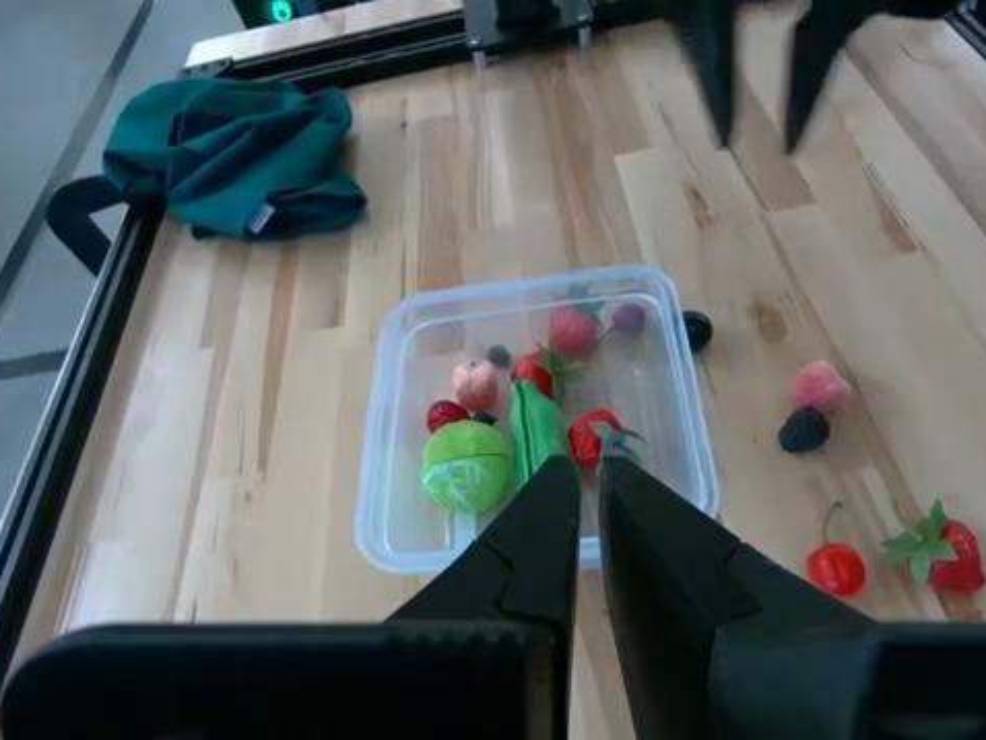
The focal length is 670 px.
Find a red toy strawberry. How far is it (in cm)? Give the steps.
Location: (937, 547)
Edge pixels: (918, 581), (969, 530)
Apparent size = √((969 − 918)² + (581 − 530)²) = 72 px
Actual size ≈ 3.4 cm
Distance from the camera = focal length × actual size ÷ apparent size = 670 × 3.4 ÷ 72 = 31.6 cm
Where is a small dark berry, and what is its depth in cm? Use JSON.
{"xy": [700, 328], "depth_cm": 43.2}
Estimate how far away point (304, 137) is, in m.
0.589
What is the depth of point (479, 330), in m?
0.466
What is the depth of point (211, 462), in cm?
44.6
